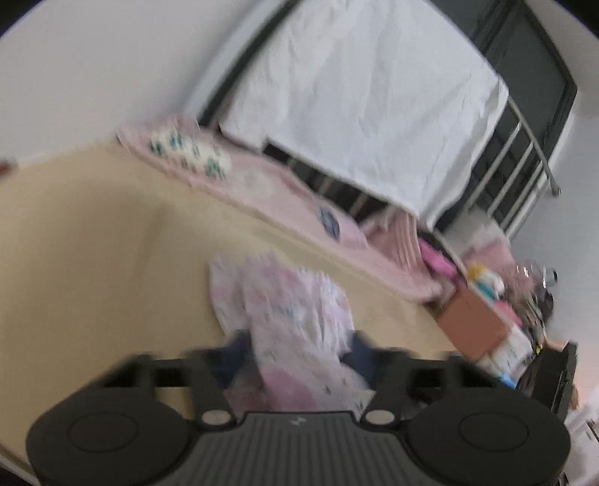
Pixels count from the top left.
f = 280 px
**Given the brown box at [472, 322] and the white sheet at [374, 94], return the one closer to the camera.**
brown box

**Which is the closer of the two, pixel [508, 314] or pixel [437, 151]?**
pixel [508, 314]

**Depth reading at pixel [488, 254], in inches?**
29.4

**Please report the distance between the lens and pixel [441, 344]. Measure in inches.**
21.6

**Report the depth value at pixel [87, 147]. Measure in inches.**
12.9

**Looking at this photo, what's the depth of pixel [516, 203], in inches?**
39.3

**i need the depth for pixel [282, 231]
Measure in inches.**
20.7

